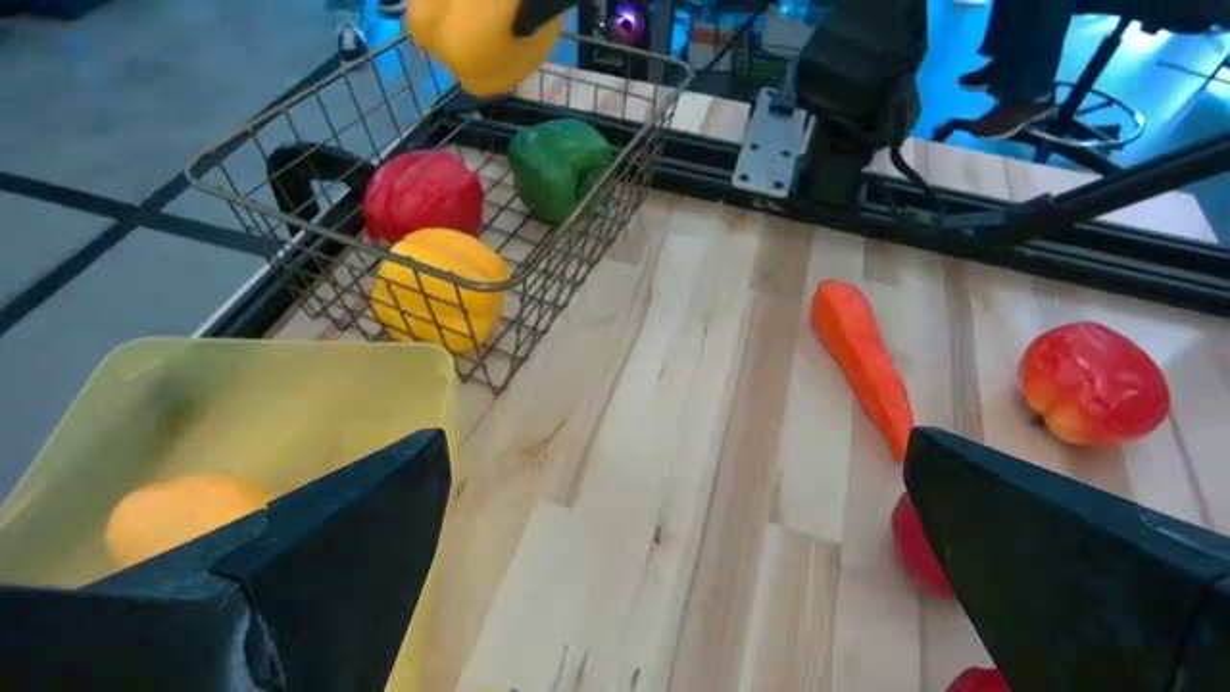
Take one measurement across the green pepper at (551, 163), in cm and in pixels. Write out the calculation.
Physical size ≈ 7.8 cm
Endpoints: (523, 199), (584, 123)
Size in the image = √((584 - 523)² + (199 - 123)²) = 97 px
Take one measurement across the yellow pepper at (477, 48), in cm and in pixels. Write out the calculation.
Physical size ≈ 6.8 cm
Endpoints: (421, 48), (550, 48)
Size in the image = 550 - 421 = 129 px
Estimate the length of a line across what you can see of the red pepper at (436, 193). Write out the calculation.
Physical size ≈ 8.4 cm
Endpoints: (364, 200), (481, 189)
Size in the image = √((481 - 364)² + (200 - 189)²) = 118 px
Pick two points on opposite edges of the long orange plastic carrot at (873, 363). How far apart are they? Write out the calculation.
Physical size ≈ 3.1 cm
Endpoints: (848, 380), (889, 354)
Size in the image = √((889 - 848)² + (380 - 354)²) = 49 px
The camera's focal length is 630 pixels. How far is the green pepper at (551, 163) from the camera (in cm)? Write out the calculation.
Depth = focal length · physical size / size in the image = 630 · 7.8 / 97 = 50.7 cm
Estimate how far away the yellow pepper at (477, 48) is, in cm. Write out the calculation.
Depth = focal length · physical size / size in the image = 630 · 6.8 / 129 = 33.2 cm
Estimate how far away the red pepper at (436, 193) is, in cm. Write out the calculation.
Depth = focal length · physical size / size in the image = 630 · 8.4 / 118 = 44.8 cm
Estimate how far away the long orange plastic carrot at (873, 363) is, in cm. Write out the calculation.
Depth = focal length · physical size / size in the image = 630 · 3.1 / 49 = 39.9 cm
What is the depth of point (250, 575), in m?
0.060
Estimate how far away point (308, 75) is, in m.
2.426
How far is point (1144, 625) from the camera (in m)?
0.063
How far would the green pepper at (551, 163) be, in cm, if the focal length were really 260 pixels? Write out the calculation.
Depth = focal length · physical size / size in the image = 260 · 7.8 / 97 = 20.9 cm
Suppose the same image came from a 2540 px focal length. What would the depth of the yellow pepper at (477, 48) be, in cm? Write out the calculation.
Depth = focal length · physical size / size in the image = 2540 · 6.8 / 129 = 133.9 cm
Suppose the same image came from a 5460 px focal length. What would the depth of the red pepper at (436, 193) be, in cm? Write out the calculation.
Depth = focal length · physical size / size in the image = 5460 · 8.4 / 118 = 388.7 cm
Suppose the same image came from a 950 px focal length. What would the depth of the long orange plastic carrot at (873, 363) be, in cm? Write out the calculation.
Depth = focal length · physical size / size in the image = 950 · 3.1 / 49 = 60.1 cm
